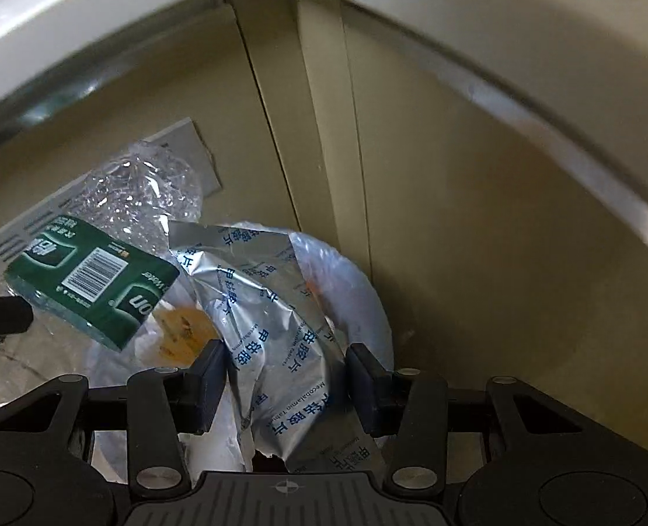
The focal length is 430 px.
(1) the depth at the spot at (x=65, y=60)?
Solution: About 228 mm
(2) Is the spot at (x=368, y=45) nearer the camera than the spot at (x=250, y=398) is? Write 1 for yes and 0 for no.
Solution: 0
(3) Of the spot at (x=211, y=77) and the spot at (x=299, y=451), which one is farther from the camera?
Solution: The spot at (x=211, y=77)
